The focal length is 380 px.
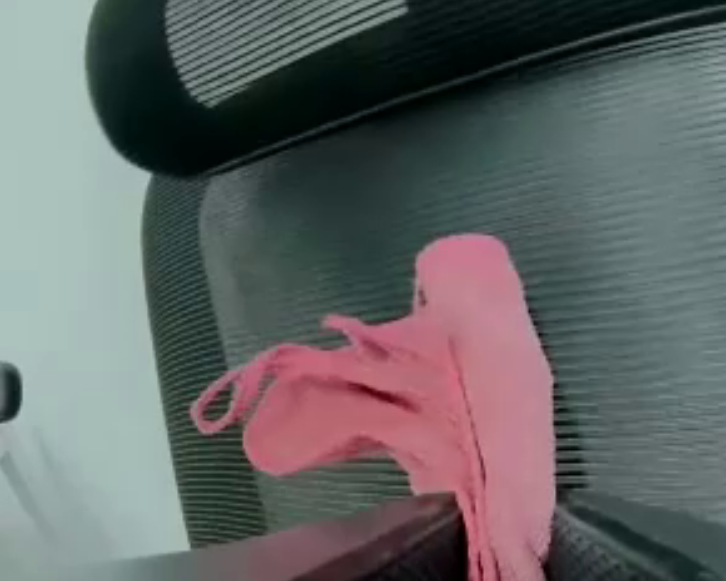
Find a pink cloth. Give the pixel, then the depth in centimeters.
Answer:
(471, 424), 9.3 centimeters

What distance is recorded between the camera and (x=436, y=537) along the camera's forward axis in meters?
0.080

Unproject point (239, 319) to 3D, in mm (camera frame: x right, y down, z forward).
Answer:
(-78, 17, 250)

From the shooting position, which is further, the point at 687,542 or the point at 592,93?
the point at 592,93

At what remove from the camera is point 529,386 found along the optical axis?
0.288ft

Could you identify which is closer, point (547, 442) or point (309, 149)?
point (547, 442)

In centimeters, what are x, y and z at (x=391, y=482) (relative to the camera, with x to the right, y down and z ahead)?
(0.9, 8.7, 16.6)

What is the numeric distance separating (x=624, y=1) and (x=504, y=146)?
0.070m

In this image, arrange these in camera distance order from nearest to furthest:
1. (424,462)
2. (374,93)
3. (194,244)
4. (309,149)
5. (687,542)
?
(687,542), (424,462), (374,93), (309,149), (194,244)

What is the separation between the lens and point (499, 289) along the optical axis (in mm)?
100

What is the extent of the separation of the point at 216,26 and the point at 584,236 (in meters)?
0.195

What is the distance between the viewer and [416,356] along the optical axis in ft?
0.374

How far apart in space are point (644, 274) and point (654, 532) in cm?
8.3

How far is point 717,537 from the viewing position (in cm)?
4.4

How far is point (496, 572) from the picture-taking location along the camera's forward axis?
0.082 m

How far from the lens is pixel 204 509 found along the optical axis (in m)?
0.261

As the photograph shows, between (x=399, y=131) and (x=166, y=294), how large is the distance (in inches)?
8.61

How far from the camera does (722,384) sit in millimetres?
81
